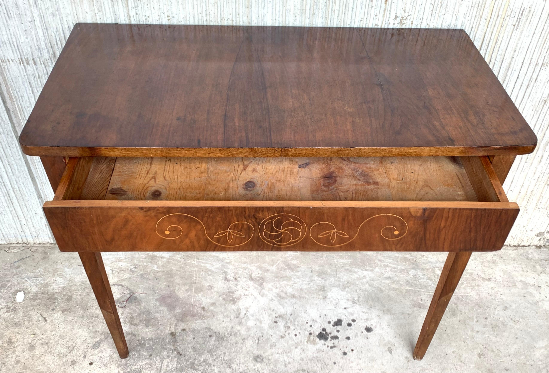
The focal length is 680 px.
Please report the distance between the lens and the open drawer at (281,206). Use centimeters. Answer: 126.0 centimeters
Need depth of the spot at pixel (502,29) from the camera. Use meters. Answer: 1.650 meters
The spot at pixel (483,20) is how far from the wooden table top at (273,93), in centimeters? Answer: 60.0 centimeters
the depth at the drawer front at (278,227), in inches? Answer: 50.8 inches
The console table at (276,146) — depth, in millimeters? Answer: 1254 millimeters
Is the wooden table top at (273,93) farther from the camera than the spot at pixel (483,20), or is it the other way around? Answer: the spot at pixel (483,20)
